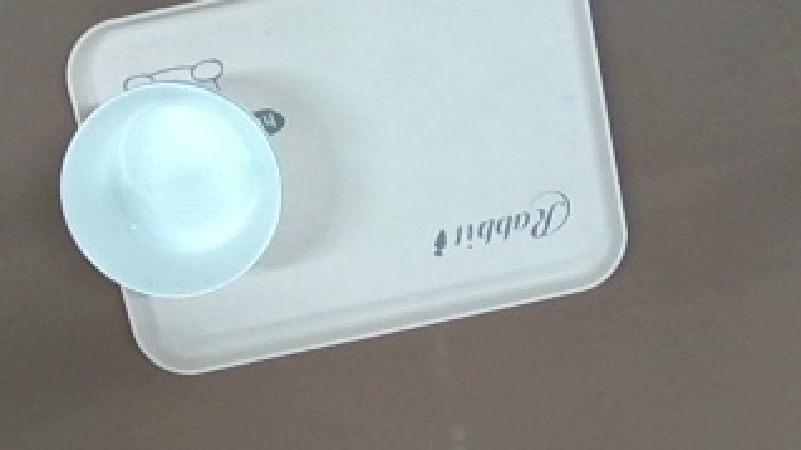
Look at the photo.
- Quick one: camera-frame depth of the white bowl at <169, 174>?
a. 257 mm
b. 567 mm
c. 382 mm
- b. 567 mm
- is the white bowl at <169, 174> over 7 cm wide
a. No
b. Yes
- b. Yes
